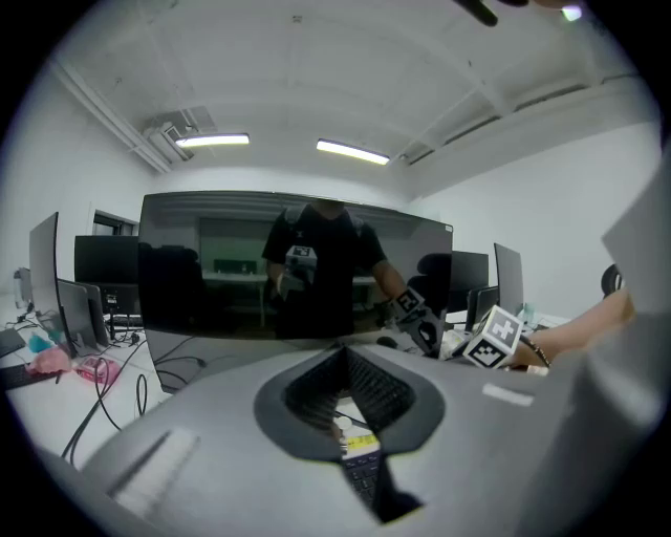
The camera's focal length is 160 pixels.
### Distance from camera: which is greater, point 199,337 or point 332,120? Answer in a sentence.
When point 199,337 and point 332,120 are compared by camera distance, the farther is point 332,120.

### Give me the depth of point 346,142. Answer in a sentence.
Point 346,142 lies at roughly 2.72 m from the camera.

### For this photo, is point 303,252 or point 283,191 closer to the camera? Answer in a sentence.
Between point 303,252 and point 283,191, the one more in the foreground is point 303,252.

